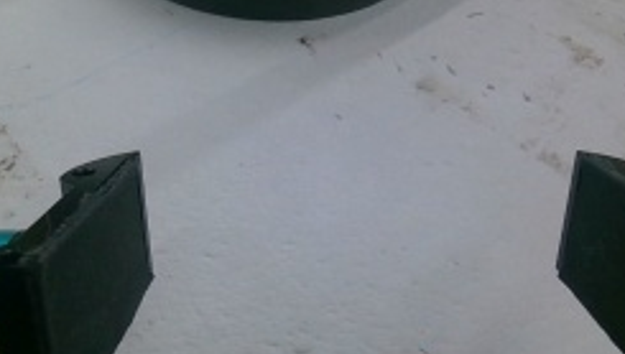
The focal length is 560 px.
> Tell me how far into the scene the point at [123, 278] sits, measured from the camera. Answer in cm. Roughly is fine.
Roughly 9cm
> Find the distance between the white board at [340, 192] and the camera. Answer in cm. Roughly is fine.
Roughly 18cm
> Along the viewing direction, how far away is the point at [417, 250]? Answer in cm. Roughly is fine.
Roughly 16cm
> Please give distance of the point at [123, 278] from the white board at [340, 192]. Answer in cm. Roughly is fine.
Roughly 10cm
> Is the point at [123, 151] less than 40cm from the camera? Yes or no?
Yes
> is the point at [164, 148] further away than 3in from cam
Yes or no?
Yes
